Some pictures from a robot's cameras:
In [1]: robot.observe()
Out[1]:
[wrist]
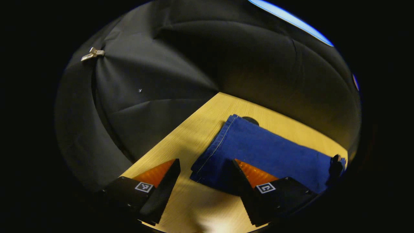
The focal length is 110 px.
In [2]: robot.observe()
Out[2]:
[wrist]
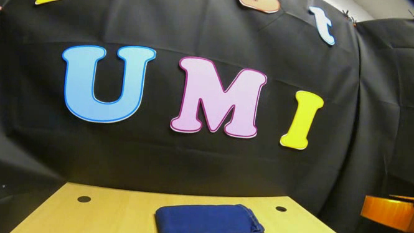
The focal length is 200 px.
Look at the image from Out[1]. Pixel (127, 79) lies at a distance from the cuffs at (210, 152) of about 401 millimeters.
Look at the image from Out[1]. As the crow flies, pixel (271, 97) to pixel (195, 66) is 270 millimeters.
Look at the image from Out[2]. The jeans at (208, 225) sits 566 millimeters from the camera.
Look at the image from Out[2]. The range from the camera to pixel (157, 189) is 760 millimeters.
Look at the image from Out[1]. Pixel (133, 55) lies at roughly 226 millimeters from the camera.
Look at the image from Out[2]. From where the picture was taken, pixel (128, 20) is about 602 millimeters away.
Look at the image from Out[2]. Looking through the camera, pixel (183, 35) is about 665 millimeters away.
